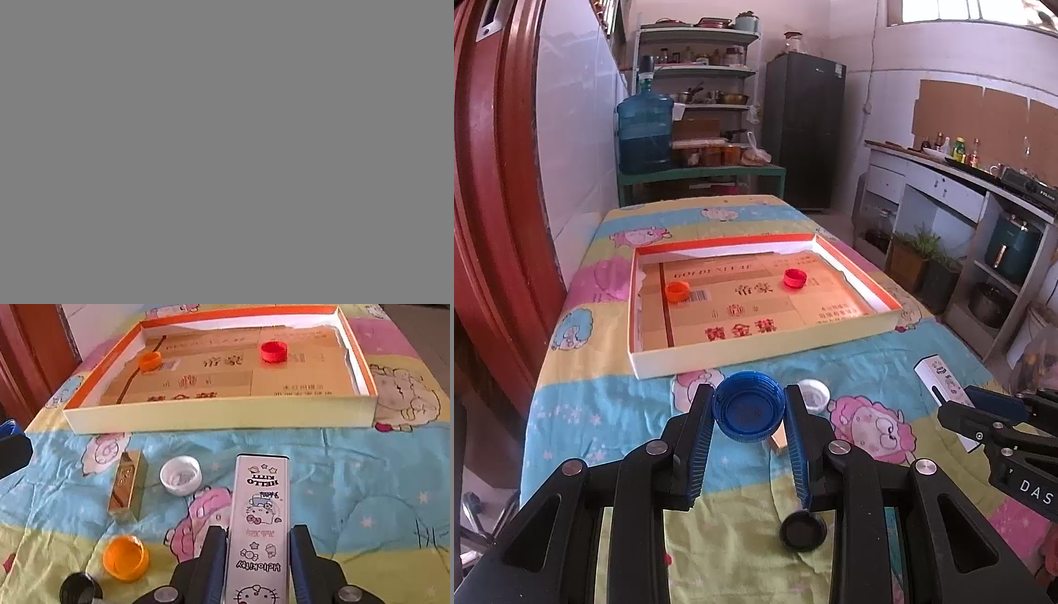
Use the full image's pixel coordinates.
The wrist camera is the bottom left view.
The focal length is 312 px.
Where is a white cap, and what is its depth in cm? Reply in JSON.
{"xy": [182, 474], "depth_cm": 23.3}
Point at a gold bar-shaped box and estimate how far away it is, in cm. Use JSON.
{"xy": [128, 486], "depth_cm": 21.6}
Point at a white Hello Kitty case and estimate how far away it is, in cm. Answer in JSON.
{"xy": [259, 542], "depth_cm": 11.8}
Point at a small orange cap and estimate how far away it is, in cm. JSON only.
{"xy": [150, 360], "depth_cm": 36.7}
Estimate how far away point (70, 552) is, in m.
0.193
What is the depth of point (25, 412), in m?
0.397
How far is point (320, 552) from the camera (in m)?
0.184
